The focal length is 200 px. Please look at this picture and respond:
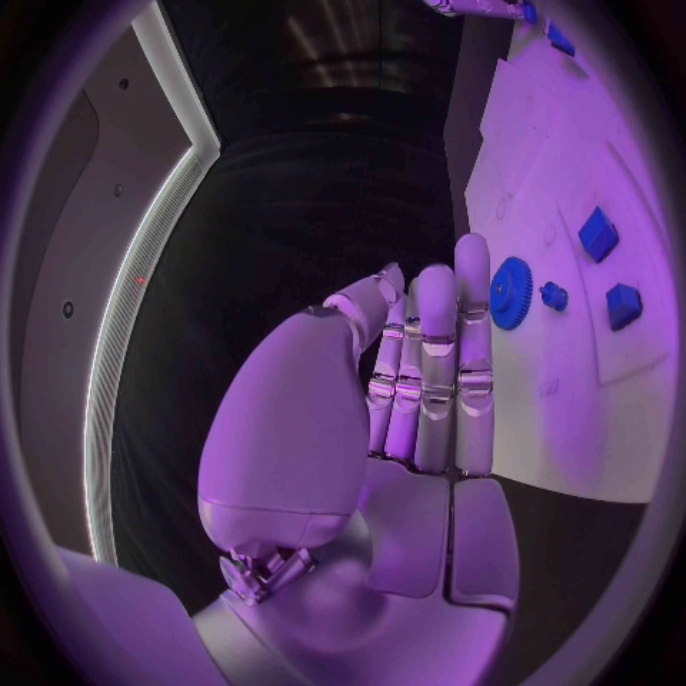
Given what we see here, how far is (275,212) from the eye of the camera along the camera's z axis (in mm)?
853

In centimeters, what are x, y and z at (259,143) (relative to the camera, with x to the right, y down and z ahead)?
(-64.5, -120.1, 107.6)

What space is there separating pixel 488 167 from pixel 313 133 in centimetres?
129.2

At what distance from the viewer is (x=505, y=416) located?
14.9 centimetres

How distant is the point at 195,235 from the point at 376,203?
3.554ft

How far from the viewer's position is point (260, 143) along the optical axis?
1073 mm

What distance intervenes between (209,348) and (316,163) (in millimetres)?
950

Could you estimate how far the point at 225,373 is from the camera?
69.4cm

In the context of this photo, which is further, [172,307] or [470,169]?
[172,307]

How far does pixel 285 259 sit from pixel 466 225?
0.692m

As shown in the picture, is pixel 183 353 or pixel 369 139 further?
pixel 369 139

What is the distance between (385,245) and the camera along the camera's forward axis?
736mm

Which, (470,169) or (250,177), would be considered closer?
(470,169)

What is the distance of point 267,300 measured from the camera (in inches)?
29.04

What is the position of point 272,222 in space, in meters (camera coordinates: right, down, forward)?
(-0.356, -0.473, 0.838)

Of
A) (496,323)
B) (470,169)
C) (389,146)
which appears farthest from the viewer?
(389,146)

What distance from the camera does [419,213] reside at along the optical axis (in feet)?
2.487

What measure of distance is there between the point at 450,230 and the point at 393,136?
66.1cm

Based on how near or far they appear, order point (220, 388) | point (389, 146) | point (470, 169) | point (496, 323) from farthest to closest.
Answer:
point (389, 146)
point (220, 388)
point (470, 169)
point (496, 323)

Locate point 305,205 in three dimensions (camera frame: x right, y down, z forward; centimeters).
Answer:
(-19.5, -53.5, 83.7)

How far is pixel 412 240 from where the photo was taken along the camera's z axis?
73.0cm

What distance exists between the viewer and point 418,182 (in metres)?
0.802

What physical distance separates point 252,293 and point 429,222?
0.802m
